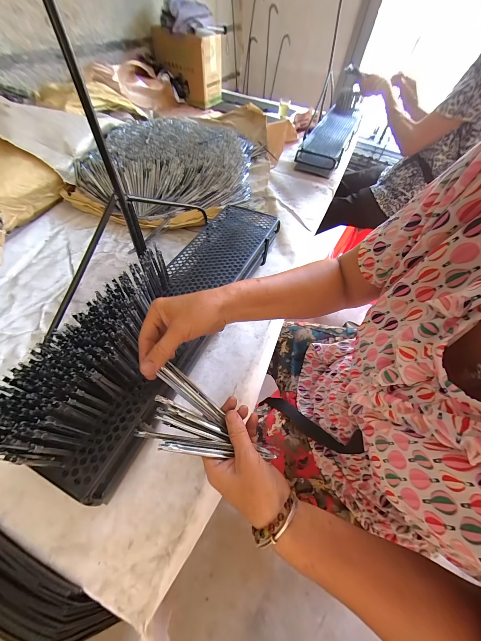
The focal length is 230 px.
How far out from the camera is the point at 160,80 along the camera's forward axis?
1.193 m

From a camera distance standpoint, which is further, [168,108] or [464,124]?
[168,108]

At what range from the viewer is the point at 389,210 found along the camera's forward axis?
92.2cm

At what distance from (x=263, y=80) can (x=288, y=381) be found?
2.660m

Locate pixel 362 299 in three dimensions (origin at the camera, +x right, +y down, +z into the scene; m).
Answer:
(0.185, -0.032, 0.357)

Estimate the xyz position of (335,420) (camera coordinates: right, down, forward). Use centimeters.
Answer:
(14.5, 15.3, 35.7)

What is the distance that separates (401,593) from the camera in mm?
203

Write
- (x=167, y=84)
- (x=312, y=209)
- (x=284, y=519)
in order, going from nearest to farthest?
1. (x=284, y=519)
2. (x=312, y=209)
3. (x=167, y=84)

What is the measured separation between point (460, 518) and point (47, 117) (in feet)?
3.553

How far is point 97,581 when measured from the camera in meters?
0.267

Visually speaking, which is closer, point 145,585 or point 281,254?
point 145,585

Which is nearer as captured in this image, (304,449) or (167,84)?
(304,449)

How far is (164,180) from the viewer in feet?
2.186

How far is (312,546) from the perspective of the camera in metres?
0.218

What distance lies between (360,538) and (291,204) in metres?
0.828

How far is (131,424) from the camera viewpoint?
288 millimetres

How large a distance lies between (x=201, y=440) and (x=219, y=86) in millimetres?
1904

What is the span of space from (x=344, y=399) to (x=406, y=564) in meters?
0.172

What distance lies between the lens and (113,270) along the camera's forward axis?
547 mm

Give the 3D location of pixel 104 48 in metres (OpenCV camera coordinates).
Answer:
(-0.584, -1.167, 1.007)

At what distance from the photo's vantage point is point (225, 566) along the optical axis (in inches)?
27.46

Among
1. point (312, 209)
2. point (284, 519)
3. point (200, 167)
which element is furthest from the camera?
point (312, 209)

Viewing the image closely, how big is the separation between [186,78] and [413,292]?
1.681m
